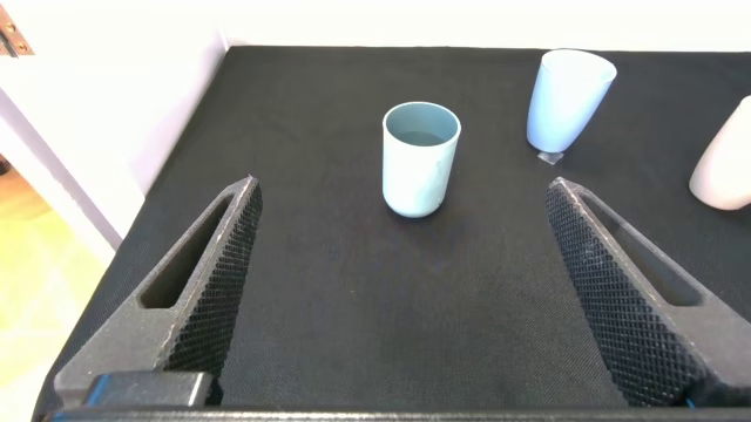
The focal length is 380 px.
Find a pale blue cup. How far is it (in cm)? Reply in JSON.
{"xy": [577, 74], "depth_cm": 43.5}
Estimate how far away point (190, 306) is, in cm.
7.9
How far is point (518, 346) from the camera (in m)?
0.307
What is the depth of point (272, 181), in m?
0.447
